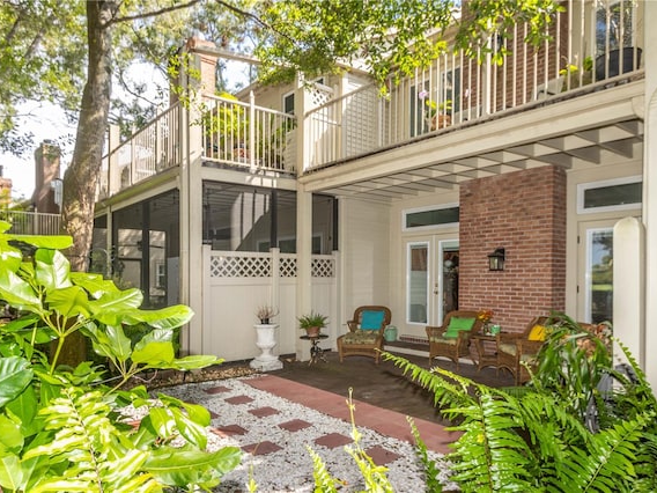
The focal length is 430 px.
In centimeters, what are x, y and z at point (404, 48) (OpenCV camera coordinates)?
(84, -219, 472)

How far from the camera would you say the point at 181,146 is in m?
6.84

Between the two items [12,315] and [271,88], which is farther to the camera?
[271,88]

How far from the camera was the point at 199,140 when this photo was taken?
6.79 metres

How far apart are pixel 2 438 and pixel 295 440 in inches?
144

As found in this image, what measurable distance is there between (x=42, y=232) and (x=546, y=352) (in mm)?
15947

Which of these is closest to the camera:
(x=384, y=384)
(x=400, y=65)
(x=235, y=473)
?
(x=235, y=473)

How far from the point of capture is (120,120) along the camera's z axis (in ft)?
41.7

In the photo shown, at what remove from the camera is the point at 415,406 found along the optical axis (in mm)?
4896

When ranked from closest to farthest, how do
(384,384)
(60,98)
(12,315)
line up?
(384,384)
(12,315)
(60,98)

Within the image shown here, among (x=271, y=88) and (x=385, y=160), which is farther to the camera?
(x=271, y=88)

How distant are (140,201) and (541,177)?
778 centimetres

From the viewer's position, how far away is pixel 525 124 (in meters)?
4.56

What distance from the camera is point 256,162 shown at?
8.01 meters

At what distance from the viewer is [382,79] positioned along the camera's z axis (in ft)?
16.5

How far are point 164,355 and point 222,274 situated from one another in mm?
6431

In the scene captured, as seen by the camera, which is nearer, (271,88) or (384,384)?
(384,384)

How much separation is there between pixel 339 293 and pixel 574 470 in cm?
729

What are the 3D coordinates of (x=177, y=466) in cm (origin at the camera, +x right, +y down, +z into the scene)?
(-23, 33, 66)

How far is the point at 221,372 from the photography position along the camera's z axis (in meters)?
6.61

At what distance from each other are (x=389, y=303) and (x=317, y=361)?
228cm

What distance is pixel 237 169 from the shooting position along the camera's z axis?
7140mm

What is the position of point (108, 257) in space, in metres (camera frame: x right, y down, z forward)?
(-5.03, 0.25, 9.90)
